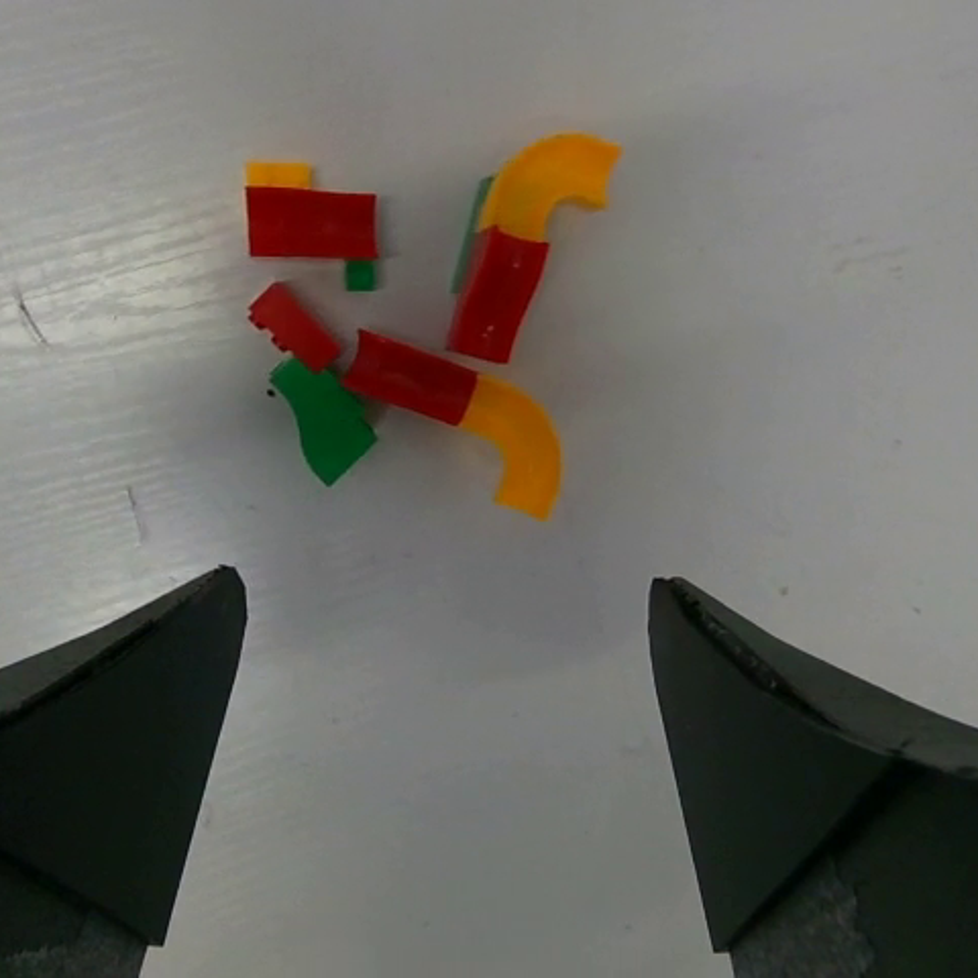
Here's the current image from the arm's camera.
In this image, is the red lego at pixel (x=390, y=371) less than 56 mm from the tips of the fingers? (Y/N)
N
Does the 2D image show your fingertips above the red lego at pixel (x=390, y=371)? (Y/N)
N
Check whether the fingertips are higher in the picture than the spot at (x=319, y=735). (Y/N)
Y
